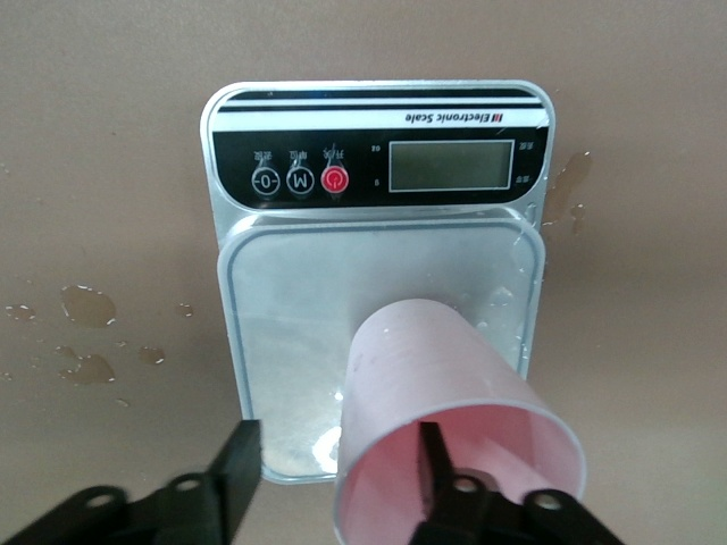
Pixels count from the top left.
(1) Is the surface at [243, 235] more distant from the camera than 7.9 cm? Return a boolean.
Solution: true
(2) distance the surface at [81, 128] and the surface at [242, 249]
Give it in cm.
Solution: approximately 8.9 cm
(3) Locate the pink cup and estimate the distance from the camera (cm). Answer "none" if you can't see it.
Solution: [454, 432], 18.6 cm
